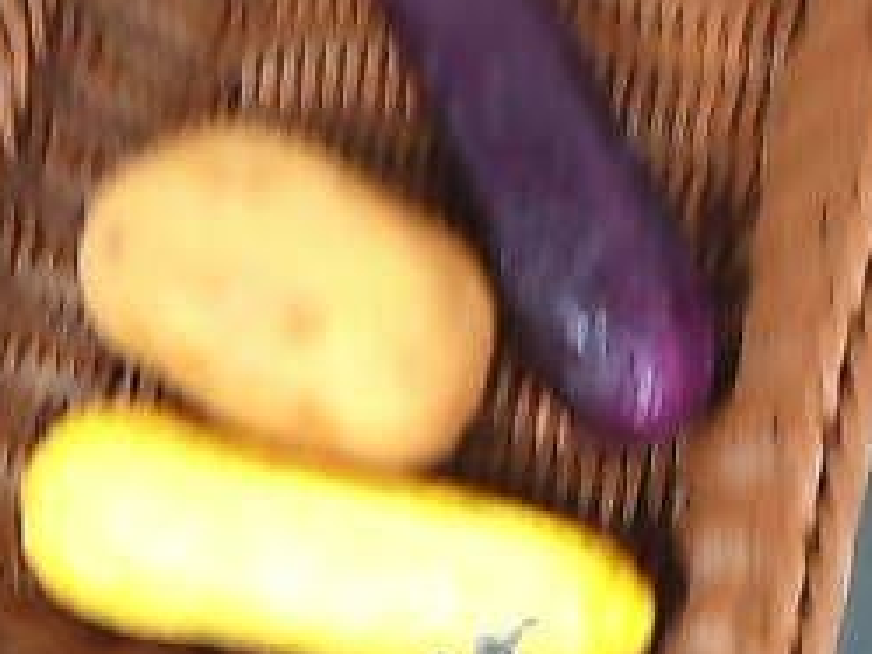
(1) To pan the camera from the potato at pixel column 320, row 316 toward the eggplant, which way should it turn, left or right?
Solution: Right
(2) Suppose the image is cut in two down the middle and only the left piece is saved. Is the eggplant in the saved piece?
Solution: No
